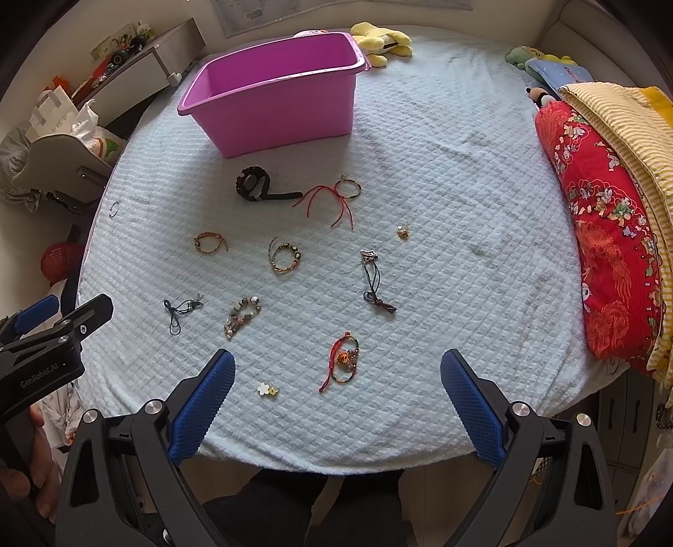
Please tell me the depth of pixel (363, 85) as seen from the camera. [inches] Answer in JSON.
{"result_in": 21.7}
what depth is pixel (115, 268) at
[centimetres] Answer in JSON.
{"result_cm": 46.5}
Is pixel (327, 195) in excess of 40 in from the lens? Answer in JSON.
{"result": false}
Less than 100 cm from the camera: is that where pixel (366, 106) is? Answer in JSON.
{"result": true}
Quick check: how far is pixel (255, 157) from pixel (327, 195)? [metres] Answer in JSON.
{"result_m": 0.207}
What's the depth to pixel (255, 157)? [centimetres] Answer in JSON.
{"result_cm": 50.2}
